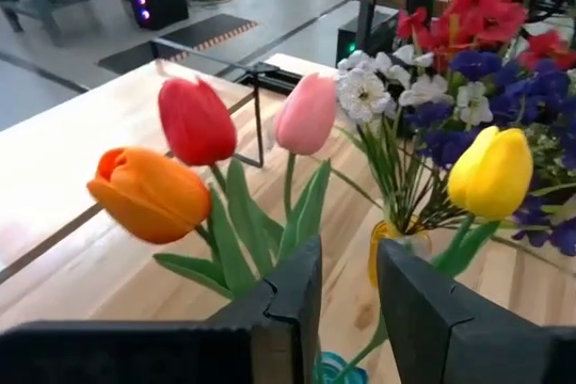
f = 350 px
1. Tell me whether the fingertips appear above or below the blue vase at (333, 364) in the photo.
In the photo, the fingertips are above the blue vase at (333, 364).
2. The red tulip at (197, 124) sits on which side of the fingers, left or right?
The answer is left.
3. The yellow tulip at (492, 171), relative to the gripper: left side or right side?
The yellow tulip at (492, 171)? right.
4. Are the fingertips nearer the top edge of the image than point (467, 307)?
Yes.
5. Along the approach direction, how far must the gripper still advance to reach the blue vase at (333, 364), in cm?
11.2cm from the fingertips.
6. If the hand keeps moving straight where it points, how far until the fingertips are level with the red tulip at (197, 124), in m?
0.072m in the pointing direction.
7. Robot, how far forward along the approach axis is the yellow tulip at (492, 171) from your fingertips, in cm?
The yellow tulip at (492, 171): 5.6cm.
